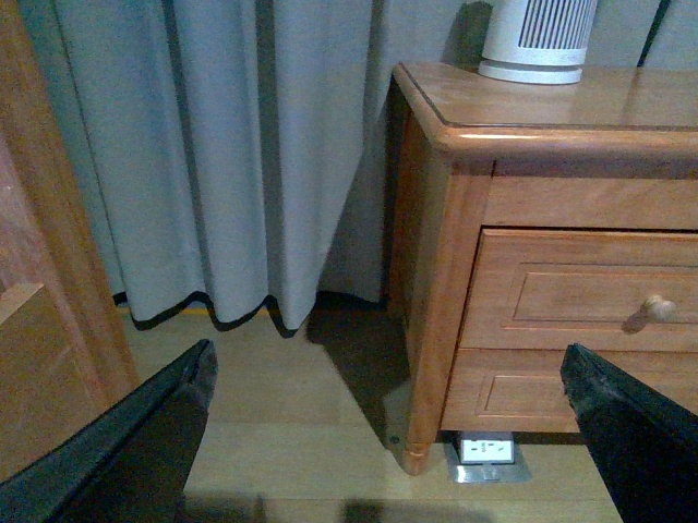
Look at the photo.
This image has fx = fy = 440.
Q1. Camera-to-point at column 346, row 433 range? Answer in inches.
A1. 27.4

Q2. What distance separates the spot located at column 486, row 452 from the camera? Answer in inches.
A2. 25.1

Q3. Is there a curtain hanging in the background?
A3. Yes, a pale blue-grey curtain hangs in the background.

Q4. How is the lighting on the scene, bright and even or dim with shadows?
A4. Dim with shadows

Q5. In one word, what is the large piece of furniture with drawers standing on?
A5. Floor

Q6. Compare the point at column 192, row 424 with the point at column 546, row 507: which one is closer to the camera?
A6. point at column 192, row 424

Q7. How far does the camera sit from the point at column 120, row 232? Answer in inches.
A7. 28.8

